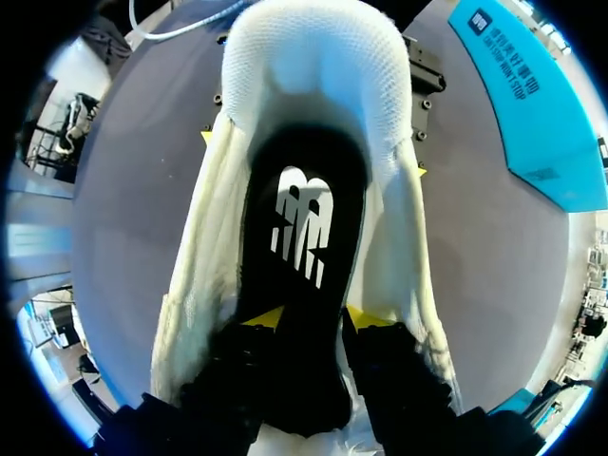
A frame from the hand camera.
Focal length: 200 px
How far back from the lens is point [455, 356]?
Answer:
The distance between the lens and point [455, 356] is 14.2 centimetres.
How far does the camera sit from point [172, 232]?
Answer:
Point [172, 232] has a depth from the camera of 13.5 centimetres.
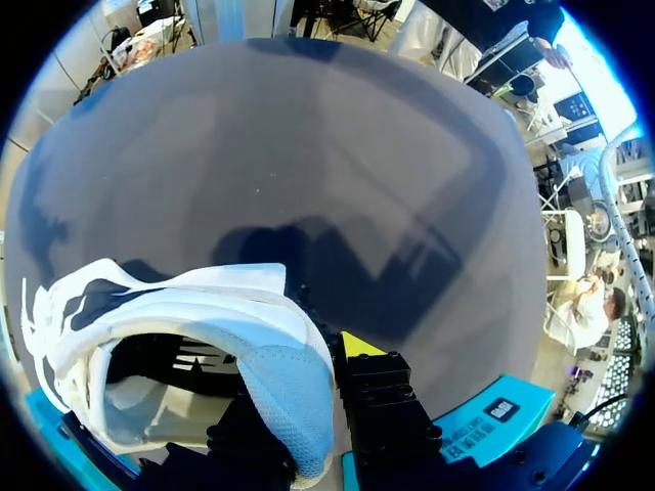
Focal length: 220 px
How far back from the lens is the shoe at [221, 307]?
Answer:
The distance between the lens and the shoe at [221, 307] is 7.9 centimetres.
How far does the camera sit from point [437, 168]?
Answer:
Point [437, 168] has a depth from the camera of 25.3 centimetres.
